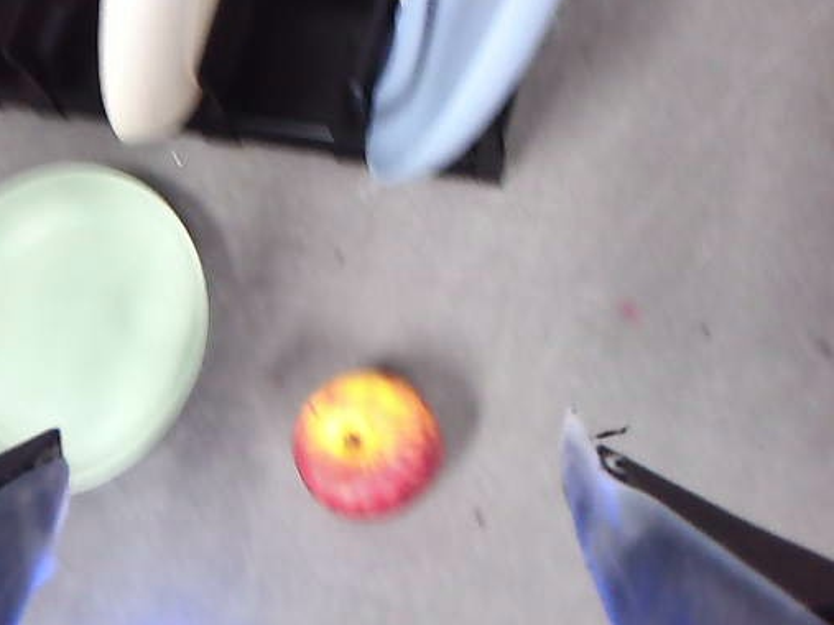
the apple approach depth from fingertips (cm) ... 18.2
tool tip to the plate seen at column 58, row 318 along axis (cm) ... 32.0
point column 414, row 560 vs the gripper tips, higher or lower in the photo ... lower
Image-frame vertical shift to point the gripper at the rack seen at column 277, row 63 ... up
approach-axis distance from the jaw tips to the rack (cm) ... 37.0
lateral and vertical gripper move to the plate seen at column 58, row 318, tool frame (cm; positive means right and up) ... -16.5, -10.4
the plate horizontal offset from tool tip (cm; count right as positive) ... -16.5
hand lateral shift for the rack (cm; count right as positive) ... -2.6
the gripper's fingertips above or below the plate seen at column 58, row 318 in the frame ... below
